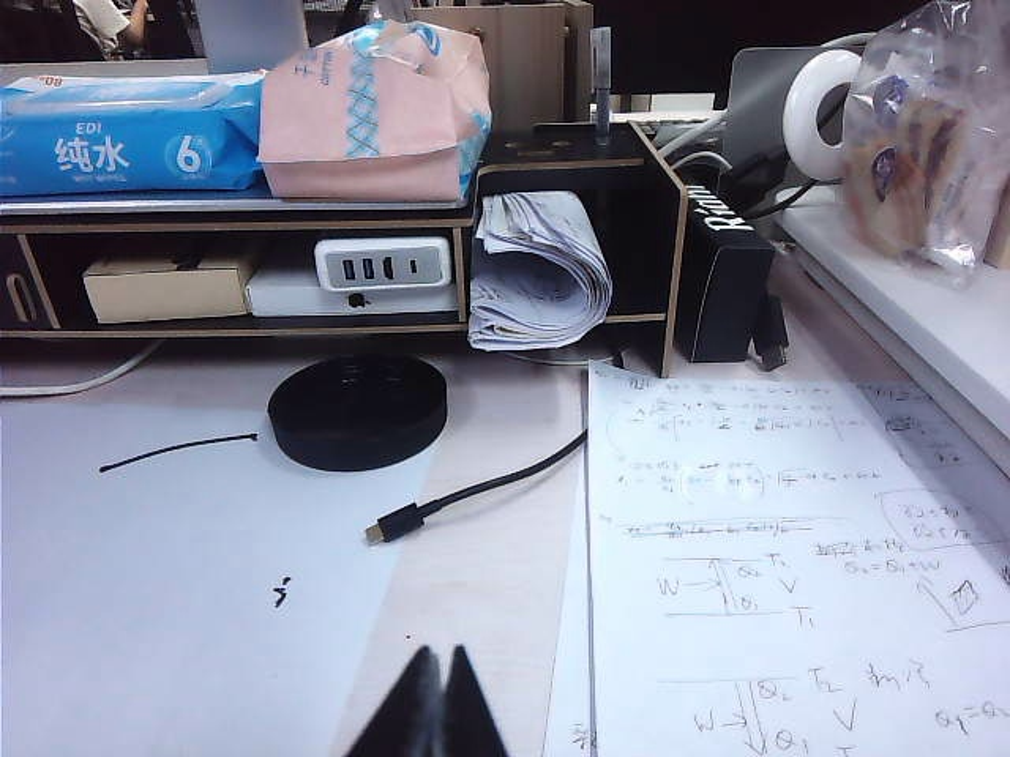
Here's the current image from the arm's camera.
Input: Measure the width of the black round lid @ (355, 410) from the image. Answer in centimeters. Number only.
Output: 10
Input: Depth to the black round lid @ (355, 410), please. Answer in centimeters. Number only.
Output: 40
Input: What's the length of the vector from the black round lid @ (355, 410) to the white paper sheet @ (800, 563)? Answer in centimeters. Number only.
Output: 24
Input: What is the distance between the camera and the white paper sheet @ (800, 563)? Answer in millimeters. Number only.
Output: 315
